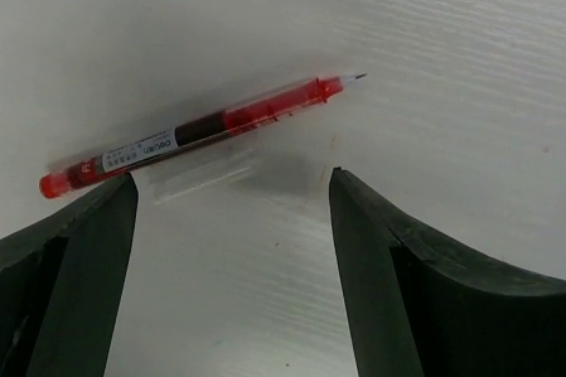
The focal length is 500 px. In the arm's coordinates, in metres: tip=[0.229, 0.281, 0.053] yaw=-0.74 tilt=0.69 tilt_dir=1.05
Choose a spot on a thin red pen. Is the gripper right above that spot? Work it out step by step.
Thin red pen: at (203, 129)
Going straight down, the gripper lands at: (249, 157)
Offset right in the picture ≈ -0.016 m
Offset up in the picture ≈ 0.011 m
Picture right, in the arm's axes = (cos(yaw), sin(yaw)) = (cos(-0.74), sin(-0.74)) = (0.738, -0.674)
Picture up, in the arm's axes = (-sin(yaw), cos(yaw)) = (0.674, 0.738)
Move = offset right * picture right + offset up * picture up = -0.016 * (0.738, -0.674) + 0.011 * (0.674, 0.738) = (-0.004, 0.019) m
New position = tip + move = (0.229, 0.281) + (-0.004, 0.019) = (0.225, 0.300) m
Length of the move = sqrt((-0.004)^2 + 0.019^2) = 0.019 m
Lined up (within 0.02 m)? 0.019 < 0.02, so yes
